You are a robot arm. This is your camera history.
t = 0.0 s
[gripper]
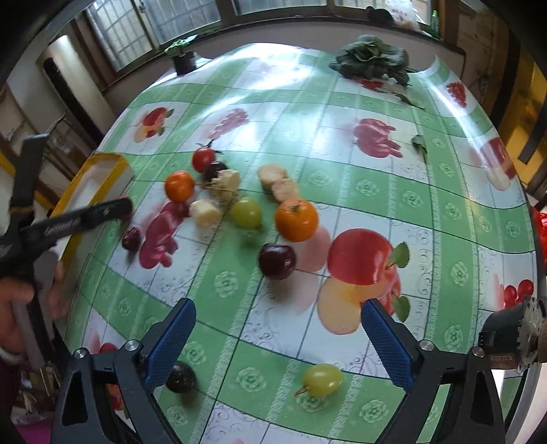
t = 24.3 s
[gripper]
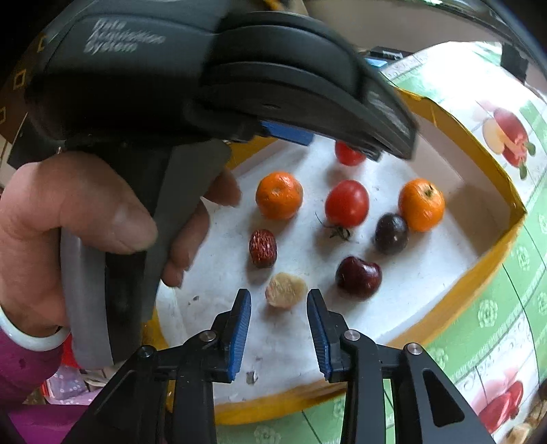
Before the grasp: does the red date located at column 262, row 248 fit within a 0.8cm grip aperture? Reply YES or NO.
NO

